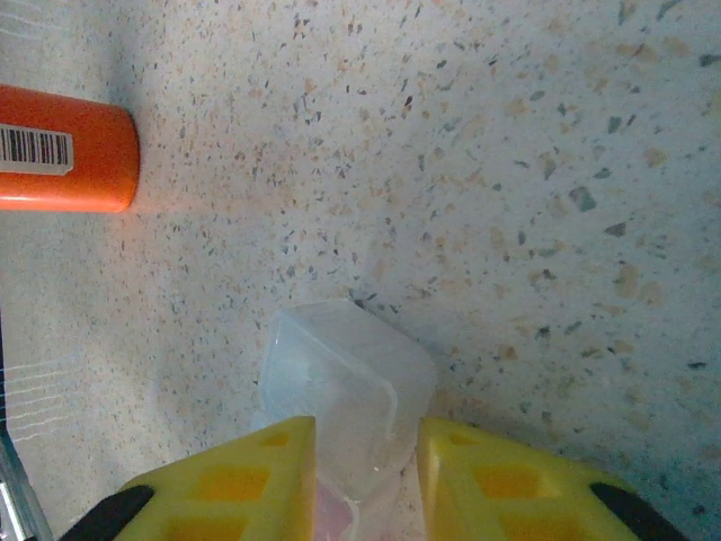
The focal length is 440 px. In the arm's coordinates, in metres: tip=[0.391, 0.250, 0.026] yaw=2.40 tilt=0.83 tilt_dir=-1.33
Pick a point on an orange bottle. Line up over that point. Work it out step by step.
Orange bottle: pixel (69, 149)
Going straight down, the gripper lands at: (368, 438)
Gap right in the image ~ -0.153 m
Gap up in the image ~ 0.085 m
Image right, in the arm's axes = (cos(yaw), sin(yaw)) = (cos(2.40), sin(2.40)) = (-0.737, 0.675)
Image up, in the arm's axes = (-sin(yaw), cos(yaw)) = (-0.675, -0.737)
Move = gap right * image right + gap up * image up = -0.153 * (-0.737, 0.675) + 0.085 * (-0.675, -0.737) = (0.055, -0.166) m
Goal = tip + move = (0.391, 0.250) + (0.055, -0.166) = (0.446, 0.084) m
Distance to move = sqrt(0.055**2 + (-0.166)**2) = 0.175 m
Lined up already (within 0.02 m)? 0.175 >= 0.02, so no
